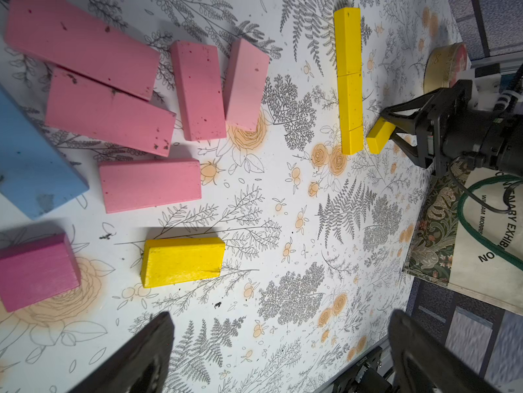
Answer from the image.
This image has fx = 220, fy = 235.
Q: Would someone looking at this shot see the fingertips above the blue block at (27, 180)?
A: No.
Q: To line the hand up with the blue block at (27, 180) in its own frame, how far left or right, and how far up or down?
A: It's 128 millimetres to the left and 43 millimetres up in the gripper's frame.
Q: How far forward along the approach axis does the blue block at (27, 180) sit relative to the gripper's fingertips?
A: Still 41 millimetres.
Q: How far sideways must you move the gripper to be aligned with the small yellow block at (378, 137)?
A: It comes to 149 millimetres to the right.
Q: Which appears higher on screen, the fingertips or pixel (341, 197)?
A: In the image, pixel (341, 197) appears higher than the fingertips.
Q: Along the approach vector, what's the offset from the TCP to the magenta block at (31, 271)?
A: Around 27 millimetres forward.
